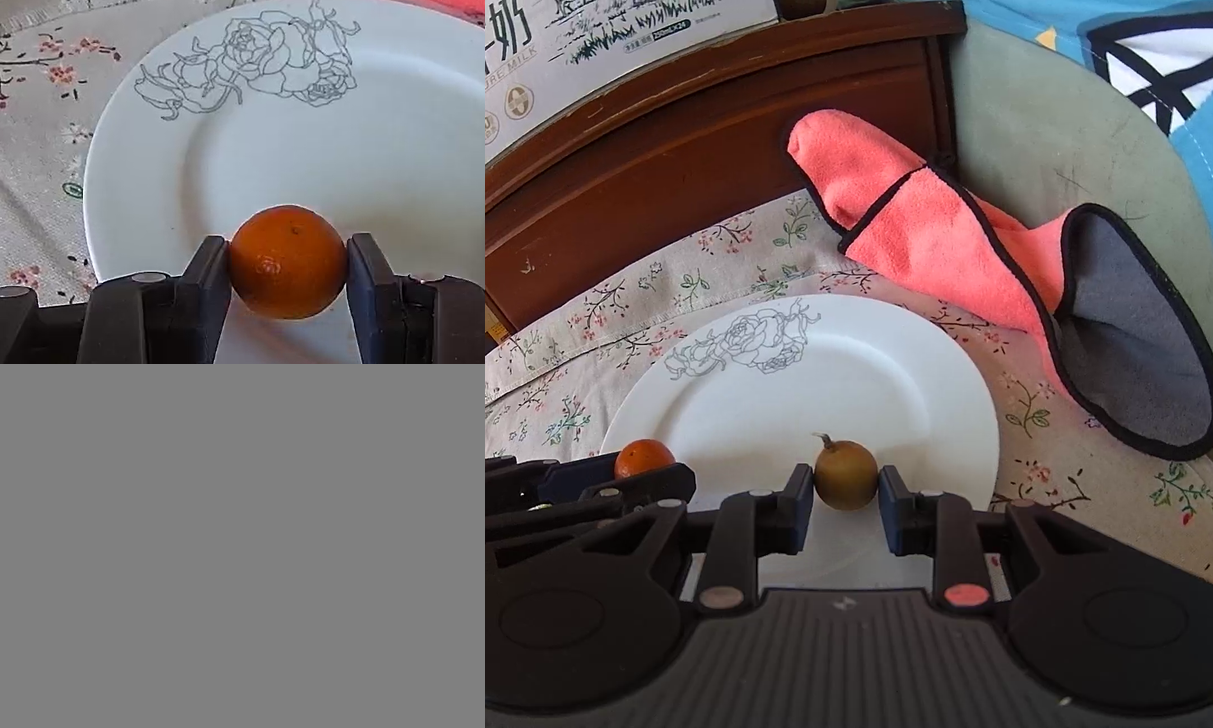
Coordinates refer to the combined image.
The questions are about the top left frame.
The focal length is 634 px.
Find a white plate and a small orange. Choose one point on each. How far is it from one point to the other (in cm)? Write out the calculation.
White plate: pixel (378, 122), depth ≈ 23.4 cm
Small orange: pixel (285, 261), depth ≈ 14.0 cm
Gap in the image plane ≈ 4.4 cm
Depth gap = 23.4 - 14.0 = 9.4 cm
Distance = √(gap in the image plane² + depth gap²) = √(4.4² + 9.4²) = 10.4 cm
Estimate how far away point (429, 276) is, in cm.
18.9
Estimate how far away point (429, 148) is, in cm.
22.9
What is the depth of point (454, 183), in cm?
21.9
